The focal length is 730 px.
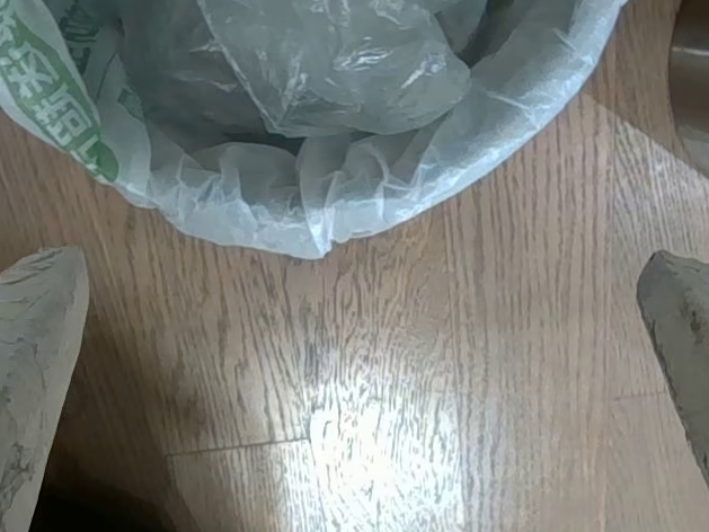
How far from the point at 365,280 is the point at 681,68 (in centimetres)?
27.2

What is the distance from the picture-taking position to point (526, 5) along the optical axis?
247 mm

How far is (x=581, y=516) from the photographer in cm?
66.7

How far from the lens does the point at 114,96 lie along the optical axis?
0.24 m

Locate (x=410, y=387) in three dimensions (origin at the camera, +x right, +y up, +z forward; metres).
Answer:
(0.046, -0.103, 0.614)

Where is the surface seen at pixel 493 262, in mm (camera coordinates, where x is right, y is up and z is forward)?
(108, 2, 583)

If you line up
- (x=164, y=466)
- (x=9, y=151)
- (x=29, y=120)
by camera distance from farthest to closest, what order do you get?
(x=164, y=466) > (x=9, y=151) > (x=29, y=120)

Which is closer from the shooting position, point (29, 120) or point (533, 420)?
point (29, 120)

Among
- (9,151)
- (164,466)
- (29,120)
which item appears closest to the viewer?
(29,120)

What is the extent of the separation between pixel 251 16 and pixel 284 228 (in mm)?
69

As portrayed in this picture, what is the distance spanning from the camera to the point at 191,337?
1.923ft

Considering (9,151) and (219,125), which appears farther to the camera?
(9,151)

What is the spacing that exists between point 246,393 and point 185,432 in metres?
0.07

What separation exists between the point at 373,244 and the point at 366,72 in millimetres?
332

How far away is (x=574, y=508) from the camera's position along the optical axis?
66.4cm

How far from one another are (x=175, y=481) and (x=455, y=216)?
33.9cm

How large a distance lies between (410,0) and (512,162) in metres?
0.33

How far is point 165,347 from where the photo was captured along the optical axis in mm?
588

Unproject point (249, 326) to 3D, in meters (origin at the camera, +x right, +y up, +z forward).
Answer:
(-0.087, -0.050, 0.586)

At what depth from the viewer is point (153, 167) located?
0.774 ft

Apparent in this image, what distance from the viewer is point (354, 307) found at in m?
0.59

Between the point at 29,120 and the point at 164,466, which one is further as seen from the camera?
the point at 164,466

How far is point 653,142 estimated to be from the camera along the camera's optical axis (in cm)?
56.3
